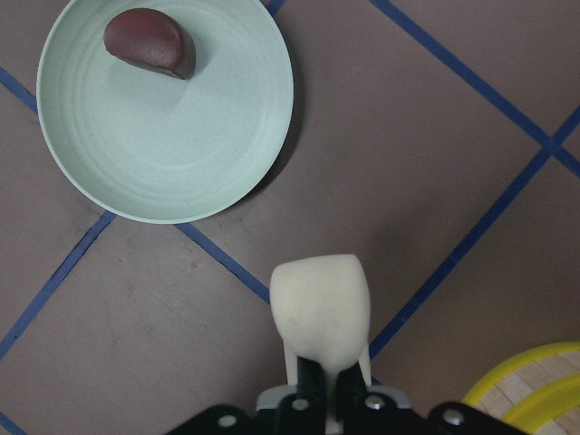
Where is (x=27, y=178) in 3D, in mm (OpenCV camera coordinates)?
(-226, -32, 355)

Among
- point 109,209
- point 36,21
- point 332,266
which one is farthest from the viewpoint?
point 36,21

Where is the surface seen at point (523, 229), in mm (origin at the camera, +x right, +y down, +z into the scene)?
(184, 10, 336)

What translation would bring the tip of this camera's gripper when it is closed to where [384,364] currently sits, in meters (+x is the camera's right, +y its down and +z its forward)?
(0.064, 0.065, 0.188)

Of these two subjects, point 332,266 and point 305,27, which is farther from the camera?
point 305,27

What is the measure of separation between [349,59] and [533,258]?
21.8 centimetres

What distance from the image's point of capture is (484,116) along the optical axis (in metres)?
0.33

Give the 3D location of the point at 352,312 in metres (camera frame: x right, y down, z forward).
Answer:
(0.022, 0.035, 0.153)

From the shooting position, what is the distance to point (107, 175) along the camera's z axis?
1.122 ft

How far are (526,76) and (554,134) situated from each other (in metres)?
0.05

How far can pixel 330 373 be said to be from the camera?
0.483 ft

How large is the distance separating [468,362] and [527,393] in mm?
54

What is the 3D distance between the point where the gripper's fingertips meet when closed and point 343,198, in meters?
0.20

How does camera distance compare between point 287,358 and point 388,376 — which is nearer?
point 287,358

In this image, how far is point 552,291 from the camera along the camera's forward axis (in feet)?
1.11

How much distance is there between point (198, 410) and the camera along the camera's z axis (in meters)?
0.36

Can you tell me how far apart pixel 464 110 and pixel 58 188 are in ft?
1.12

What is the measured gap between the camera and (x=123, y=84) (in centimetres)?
34.3

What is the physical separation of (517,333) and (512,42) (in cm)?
23.3

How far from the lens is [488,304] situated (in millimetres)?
341

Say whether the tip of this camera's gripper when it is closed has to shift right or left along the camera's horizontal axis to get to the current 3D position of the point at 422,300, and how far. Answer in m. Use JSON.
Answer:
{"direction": "right", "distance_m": 0.094}

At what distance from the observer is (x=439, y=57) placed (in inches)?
13.05

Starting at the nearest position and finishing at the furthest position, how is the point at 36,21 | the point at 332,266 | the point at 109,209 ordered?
the point at 332,266 → the point at 109,209 → the point at 36,21

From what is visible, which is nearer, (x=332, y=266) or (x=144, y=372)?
(x=332, y=266)

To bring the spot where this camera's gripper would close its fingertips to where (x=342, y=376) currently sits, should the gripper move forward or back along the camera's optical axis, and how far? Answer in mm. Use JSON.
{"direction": "back", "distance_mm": 26}

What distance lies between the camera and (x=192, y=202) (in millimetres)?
336

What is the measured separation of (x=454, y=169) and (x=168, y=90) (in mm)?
240
